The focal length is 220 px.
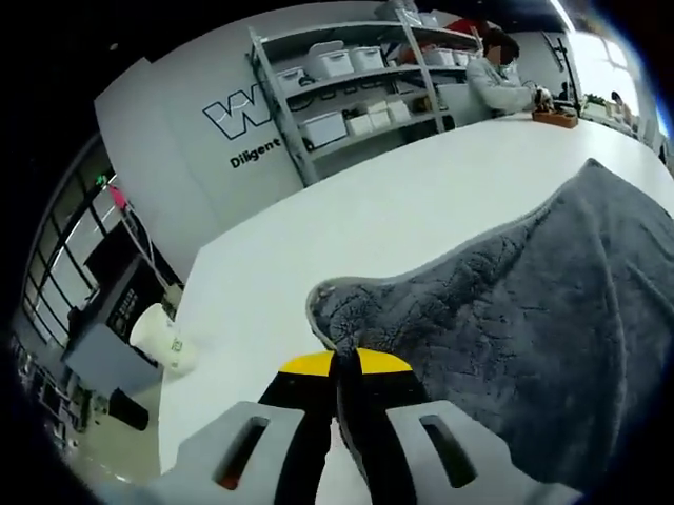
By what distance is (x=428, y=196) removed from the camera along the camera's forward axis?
36.9cm

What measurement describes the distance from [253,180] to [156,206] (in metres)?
1.060

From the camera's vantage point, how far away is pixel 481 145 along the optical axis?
51.5cm

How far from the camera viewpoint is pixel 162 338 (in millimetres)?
190

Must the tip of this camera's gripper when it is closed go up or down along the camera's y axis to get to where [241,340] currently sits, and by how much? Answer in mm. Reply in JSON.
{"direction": "down", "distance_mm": 58}

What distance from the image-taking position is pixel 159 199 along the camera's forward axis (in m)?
1.585

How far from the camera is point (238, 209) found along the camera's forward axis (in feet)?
6.823

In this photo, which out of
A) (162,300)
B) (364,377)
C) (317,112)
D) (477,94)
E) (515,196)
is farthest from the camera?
(317,112)

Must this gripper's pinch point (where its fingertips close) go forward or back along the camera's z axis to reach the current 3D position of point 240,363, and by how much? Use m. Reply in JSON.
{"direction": "forward", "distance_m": 0.086}

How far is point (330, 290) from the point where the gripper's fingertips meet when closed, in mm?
32

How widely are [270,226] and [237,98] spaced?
201.1 cm

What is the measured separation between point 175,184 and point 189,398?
220.0 centimetres

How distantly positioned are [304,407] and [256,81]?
248.7 centimetres

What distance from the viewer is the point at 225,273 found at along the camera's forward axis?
15.96 inches

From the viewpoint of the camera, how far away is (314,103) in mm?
1954

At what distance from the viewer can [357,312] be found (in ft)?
0.456

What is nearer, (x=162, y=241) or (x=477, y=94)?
(x=477, y=94)

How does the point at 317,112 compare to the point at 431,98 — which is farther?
the point at 317,112

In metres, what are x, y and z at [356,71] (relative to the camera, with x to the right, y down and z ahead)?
(0.132, -1.565, 1.450)

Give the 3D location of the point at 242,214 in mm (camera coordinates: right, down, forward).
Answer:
(-1011, -397, 2118)

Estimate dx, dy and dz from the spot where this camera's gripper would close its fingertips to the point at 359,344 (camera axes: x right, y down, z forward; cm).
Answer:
(1.4, 0.5, 0.1)

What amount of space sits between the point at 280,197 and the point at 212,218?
75.3cm

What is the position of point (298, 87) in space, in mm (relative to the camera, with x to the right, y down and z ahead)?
(-338, -1309, 1397)

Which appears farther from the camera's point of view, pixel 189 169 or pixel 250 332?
pixel 189 169

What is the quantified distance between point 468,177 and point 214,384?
0.536 metres

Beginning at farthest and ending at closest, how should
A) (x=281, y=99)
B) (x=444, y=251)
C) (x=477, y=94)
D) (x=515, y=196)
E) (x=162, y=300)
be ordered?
(x=162, y=300) > (x=281, y=99) > (x=477, y=94) > (x=515, y=196) > (x=444, y=251)

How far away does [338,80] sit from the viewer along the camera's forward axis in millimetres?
1379
